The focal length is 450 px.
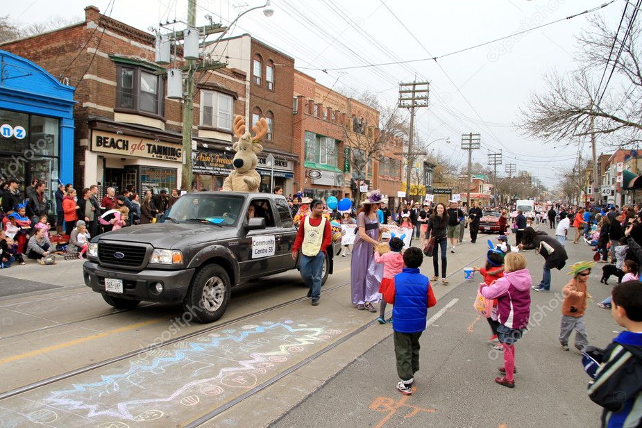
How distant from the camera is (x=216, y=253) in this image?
6281 mm

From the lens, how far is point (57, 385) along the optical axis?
164 inches

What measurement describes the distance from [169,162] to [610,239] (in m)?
17.8

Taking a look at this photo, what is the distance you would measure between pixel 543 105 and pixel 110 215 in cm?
1743

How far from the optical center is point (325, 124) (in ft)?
116

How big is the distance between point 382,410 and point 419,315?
3.03 ft

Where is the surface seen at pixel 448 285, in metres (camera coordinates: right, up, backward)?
(2.81, -1.58, -10.01)

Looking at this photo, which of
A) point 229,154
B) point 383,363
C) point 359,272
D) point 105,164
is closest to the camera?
point 383,363

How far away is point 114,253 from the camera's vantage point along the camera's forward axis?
6.04 meters

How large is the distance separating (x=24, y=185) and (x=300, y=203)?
9748 mm

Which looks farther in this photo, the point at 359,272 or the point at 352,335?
the point at 359,272

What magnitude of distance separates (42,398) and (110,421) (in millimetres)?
827

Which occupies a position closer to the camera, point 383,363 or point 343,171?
point 383,363

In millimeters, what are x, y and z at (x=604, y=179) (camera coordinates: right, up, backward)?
(45424, 5514, -72707)

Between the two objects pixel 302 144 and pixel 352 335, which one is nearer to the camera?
pixel 352 335

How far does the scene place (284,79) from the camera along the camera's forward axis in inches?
1197

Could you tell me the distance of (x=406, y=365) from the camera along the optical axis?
14.0 ft

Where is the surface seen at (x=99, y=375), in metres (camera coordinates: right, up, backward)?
(-2.15, -1.57, -4.43)

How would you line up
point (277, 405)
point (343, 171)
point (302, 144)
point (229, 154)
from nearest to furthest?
point (277, 405) < point (229, 154) < point (302, 144) < point (343, 171)

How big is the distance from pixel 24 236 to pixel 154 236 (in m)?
7.39

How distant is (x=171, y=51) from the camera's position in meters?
21.5

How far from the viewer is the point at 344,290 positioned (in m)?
9.07

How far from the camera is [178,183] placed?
72.7ft
